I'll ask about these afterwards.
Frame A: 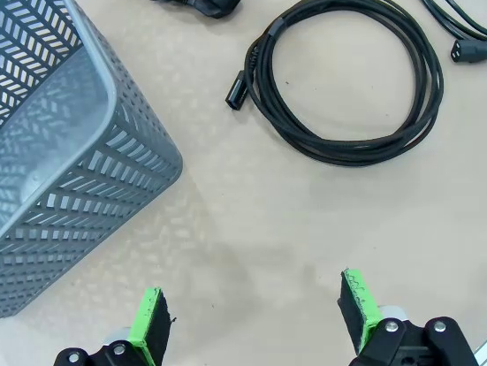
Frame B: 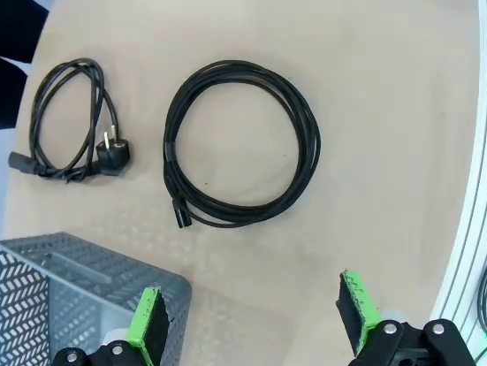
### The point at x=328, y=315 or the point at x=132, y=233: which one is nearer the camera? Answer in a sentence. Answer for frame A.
The point at x=328, y=315 is in front.

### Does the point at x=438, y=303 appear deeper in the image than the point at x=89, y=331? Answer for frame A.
No

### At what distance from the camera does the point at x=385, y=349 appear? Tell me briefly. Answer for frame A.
7.9 centimetres or so.

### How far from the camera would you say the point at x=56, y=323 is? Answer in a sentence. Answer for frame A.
The depth is 25.9 centimetres.

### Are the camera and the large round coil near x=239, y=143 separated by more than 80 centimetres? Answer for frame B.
No

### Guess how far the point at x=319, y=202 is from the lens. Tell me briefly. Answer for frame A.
Somewhere near 24.0 centimetres.

